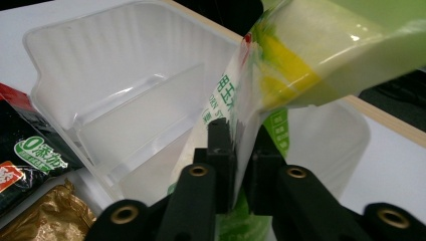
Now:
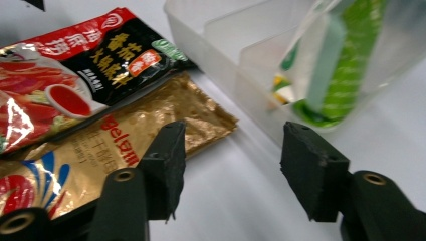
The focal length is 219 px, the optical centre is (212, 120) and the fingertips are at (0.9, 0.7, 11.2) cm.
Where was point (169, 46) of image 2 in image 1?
[41, 148]
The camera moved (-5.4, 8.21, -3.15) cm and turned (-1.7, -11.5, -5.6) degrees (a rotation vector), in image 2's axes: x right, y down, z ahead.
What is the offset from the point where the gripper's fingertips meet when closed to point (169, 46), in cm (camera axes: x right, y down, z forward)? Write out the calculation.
Match in image 1: (41, 148)
Lens distortion: small
Corrected for the turn = (41, 148) rotated by (1.7, 11.5, 5.6) degrees = (102, 126)
Parallax in y = 126 - 46 = 80 px
Pixels from centre = 126 - 120 = 6 px
Depth = (focal length * move down - pixels from centre * move ahead) / parallax = (219 * 8.21 - 6 * (-3.15)) / 80 = (1797.99 - (-18.9)) / 80 = 1816.89 / 80 = 22.7 cm
Right of the camera = (x - centre x) * depth / focal length = (169 - 212) * 22.7 / 219 = -4.5 cm
Down from the camera = (y - centre y) * depth / focal length = (46 - 120) * 22.7 / 219 = -7.7 cm
From the fingertips = (right, down, depth) - fingertips = (-4.5, -7.7, 22.7) - (0.9, 0.7, 11.2) = (-5.4, -8.4, 11.5) cm
Is that point where the fingertips would close? no
